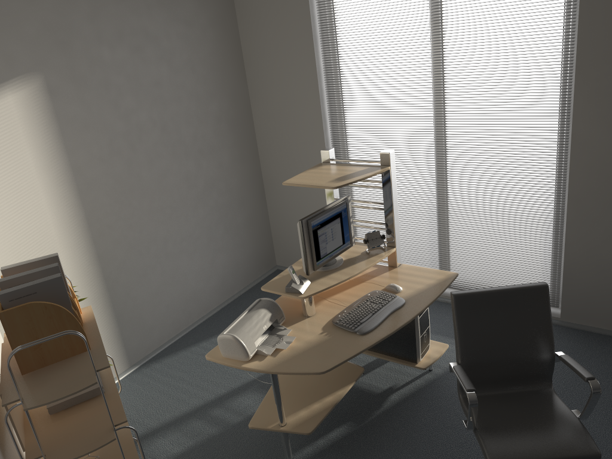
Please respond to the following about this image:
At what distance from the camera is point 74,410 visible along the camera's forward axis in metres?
2.08

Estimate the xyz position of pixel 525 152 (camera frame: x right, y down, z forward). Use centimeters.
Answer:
(165, -58, 397)

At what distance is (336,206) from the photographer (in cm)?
344

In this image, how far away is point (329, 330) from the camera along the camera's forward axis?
10.2 feet

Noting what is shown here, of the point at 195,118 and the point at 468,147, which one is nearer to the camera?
the point at 468,147

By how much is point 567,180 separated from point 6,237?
3.84 m

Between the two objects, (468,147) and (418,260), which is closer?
(468,147)

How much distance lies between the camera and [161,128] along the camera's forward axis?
4240 mm

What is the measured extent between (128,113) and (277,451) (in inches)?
103

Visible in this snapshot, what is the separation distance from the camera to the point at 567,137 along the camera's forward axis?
367 centimetres

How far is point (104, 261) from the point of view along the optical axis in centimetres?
395

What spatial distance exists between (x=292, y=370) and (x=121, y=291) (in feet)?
6.25

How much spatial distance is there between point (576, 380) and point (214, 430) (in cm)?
242

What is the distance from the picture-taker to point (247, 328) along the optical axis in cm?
297

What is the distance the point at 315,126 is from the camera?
4.74 m

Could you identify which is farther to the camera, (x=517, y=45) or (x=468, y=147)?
(x=468, y=147)

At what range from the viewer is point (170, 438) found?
3.49 metres

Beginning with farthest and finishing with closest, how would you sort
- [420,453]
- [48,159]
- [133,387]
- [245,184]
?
[245,184] → [133,387] → [48,159] → [420,453]

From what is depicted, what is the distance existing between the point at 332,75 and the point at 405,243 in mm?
1602

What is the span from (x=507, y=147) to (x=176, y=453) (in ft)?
10.2

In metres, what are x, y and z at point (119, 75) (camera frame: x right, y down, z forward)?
(-1.36, -1.13, 3.88)

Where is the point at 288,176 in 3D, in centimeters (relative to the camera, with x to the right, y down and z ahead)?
(-16, -52, 513)

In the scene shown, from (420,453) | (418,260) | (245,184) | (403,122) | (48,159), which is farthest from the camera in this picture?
(245,184)
